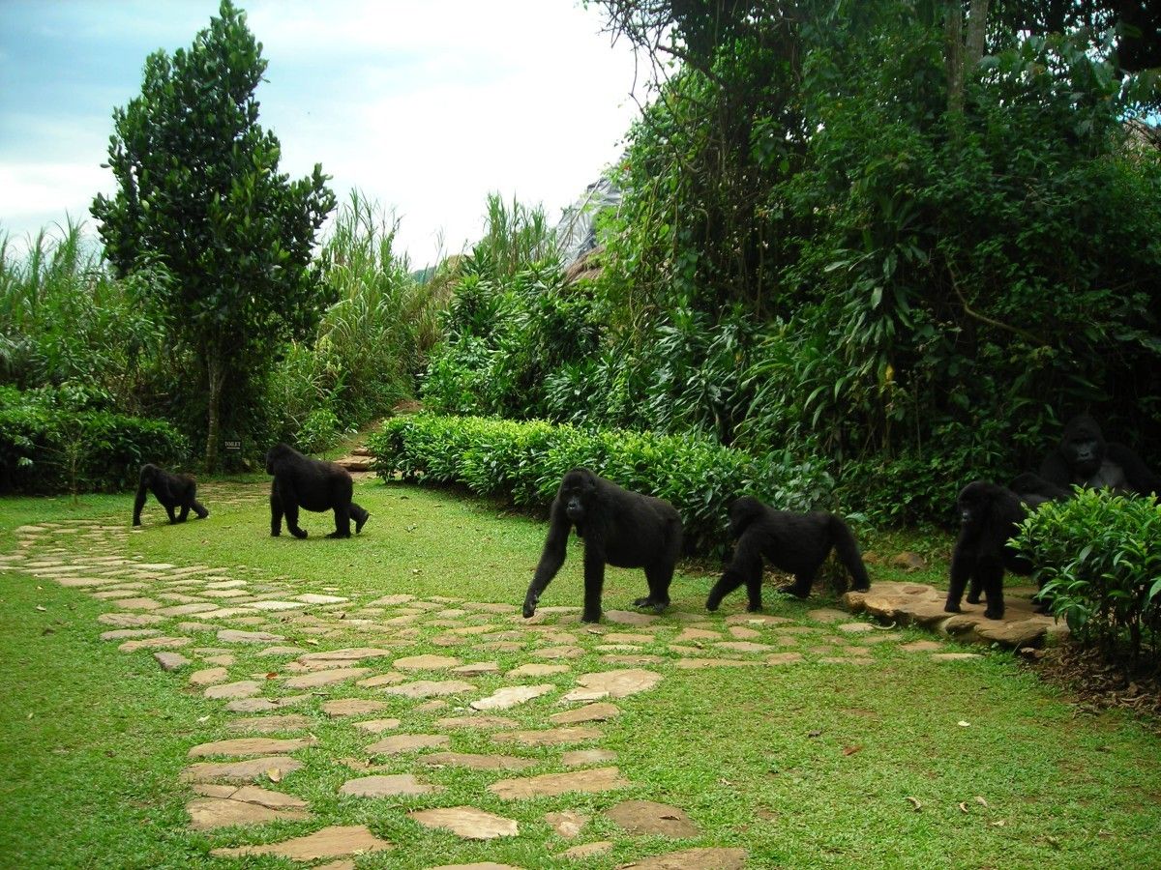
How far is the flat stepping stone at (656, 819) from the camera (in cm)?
351.8
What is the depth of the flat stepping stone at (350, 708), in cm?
487.1
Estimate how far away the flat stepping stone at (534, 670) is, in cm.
551.2
